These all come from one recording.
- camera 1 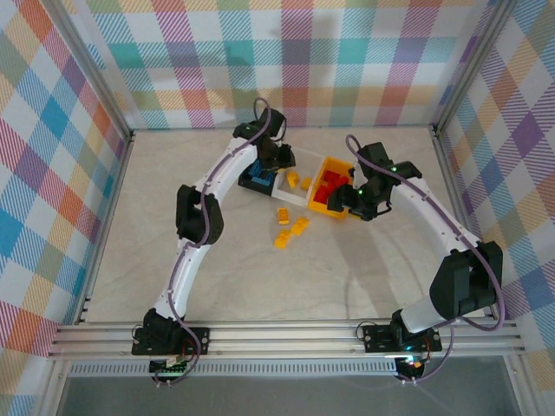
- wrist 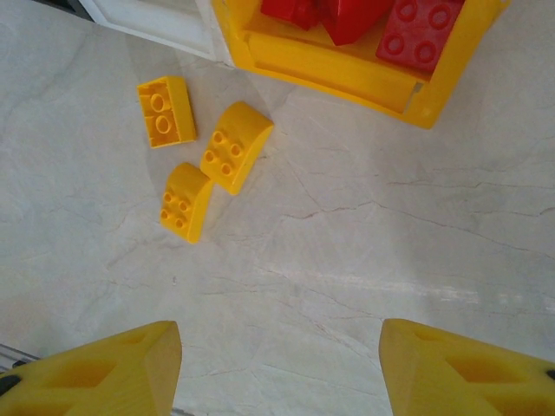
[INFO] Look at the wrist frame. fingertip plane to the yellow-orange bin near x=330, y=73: 12.3 cm
